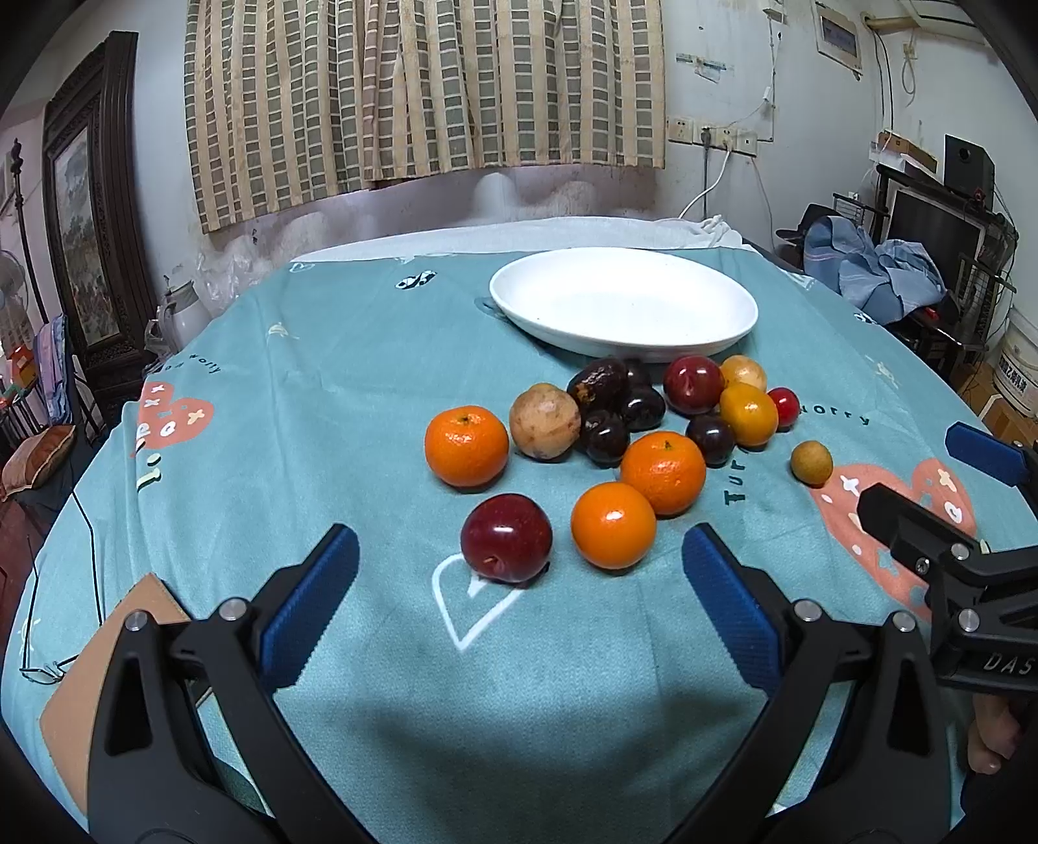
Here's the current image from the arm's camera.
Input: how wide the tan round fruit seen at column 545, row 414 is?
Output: 1.6 inches, roughly.
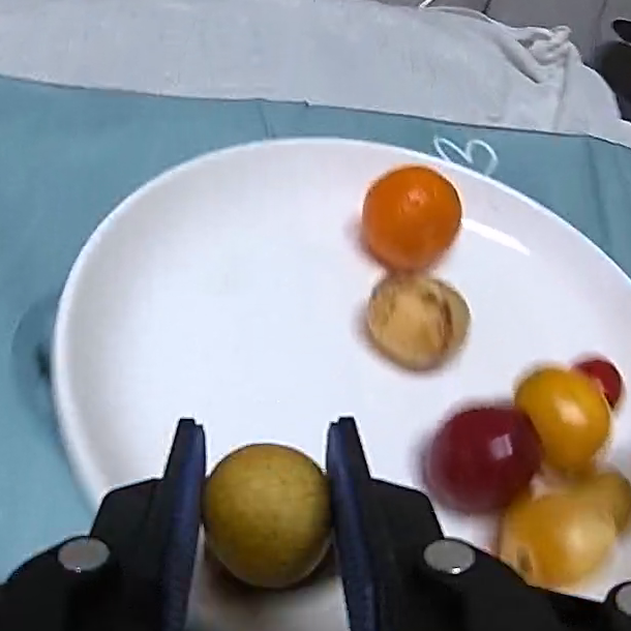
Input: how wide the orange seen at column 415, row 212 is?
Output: 1.8 inches, roughly.
